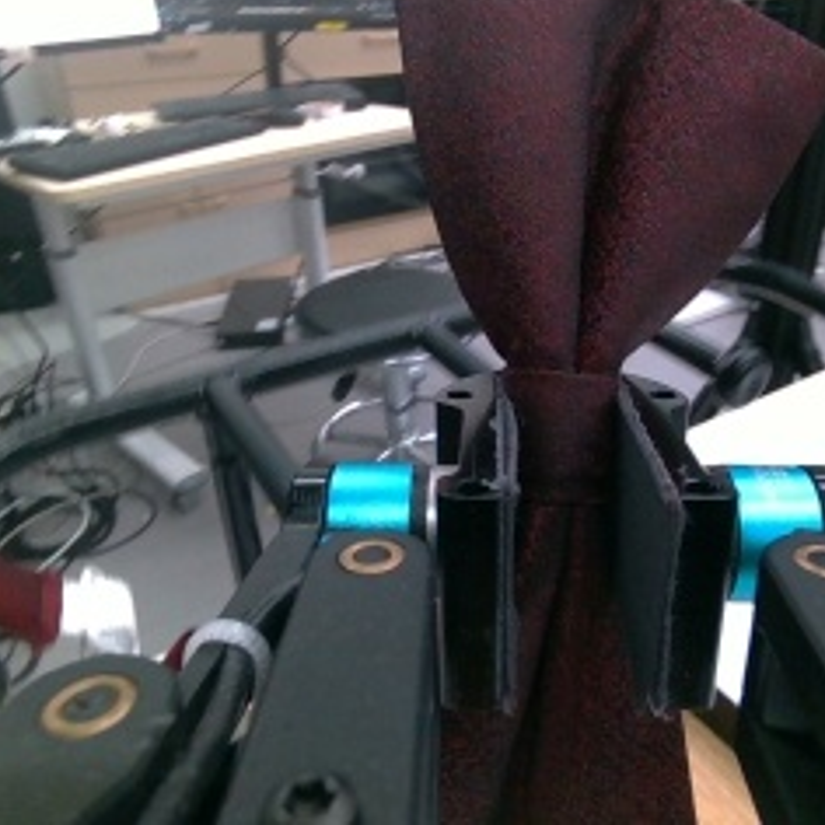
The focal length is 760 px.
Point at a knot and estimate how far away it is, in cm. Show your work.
Pixel: (561, 400)
Edge pixels: (561, 372), (561, 501)
Size in pixels = 501 - 372 = 129 px
True size ≈ 1.6 cm
Depth = focal length · true size / size in pixels = 760 · 1.6 / 129 = 9.4 cm
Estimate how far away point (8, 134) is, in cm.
132.9
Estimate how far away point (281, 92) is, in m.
1.683
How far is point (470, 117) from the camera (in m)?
0.087
